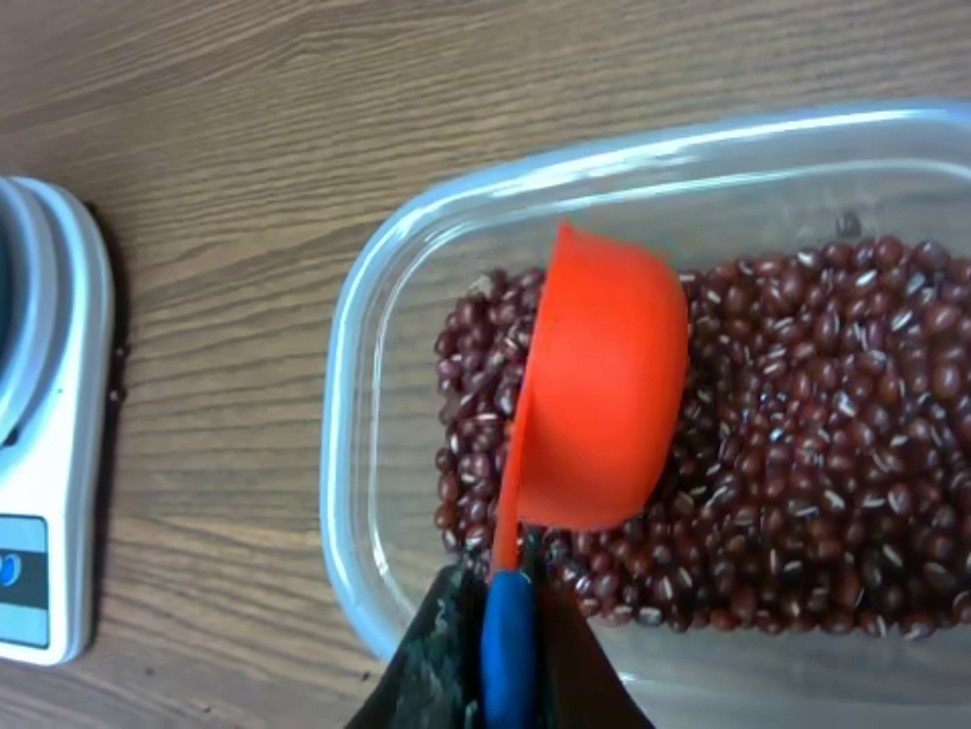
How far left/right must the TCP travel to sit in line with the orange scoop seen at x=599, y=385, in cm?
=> 1.4 cm right.
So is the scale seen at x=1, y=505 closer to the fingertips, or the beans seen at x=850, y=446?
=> The beans.
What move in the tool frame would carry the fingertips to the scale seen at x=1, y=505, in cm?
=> 23.0 cm left, 10.6 cm down, 16.1 cm forward.
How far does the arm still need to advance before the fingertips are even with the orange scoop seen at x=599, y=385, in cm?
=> Approx. 3.0 cm.
